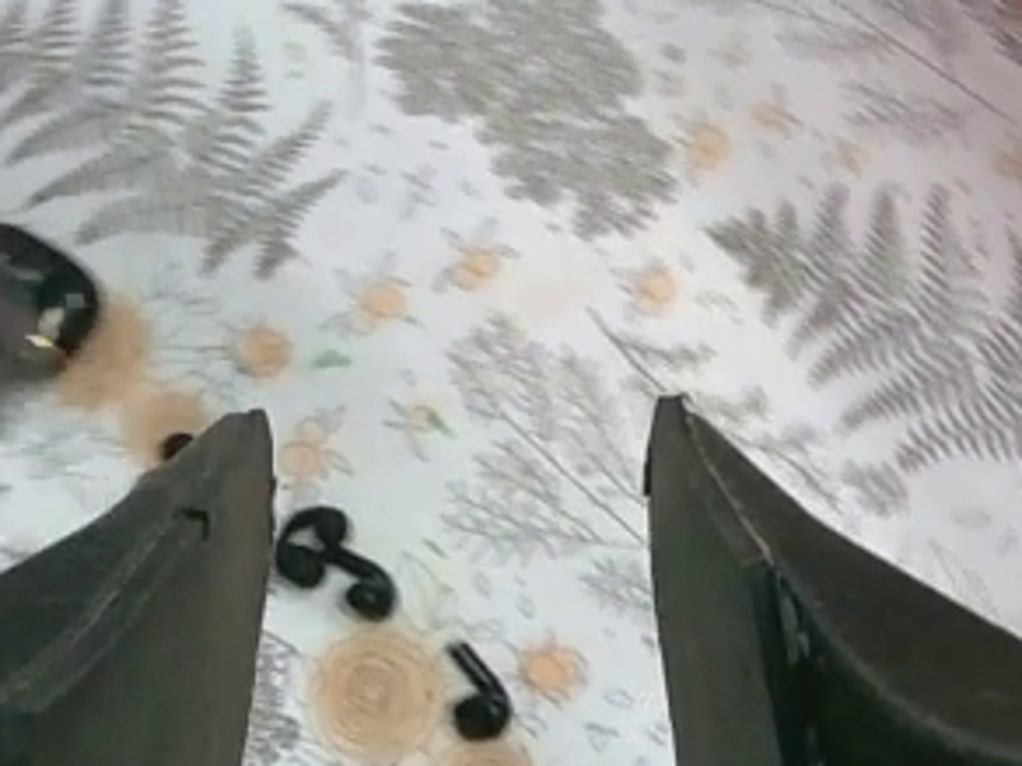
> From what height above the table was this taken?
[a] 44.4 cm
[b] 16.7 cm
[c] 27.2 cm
a
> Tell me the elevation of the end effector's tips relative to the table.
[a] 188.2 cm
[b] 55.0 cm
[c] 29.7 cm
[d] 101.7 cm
c
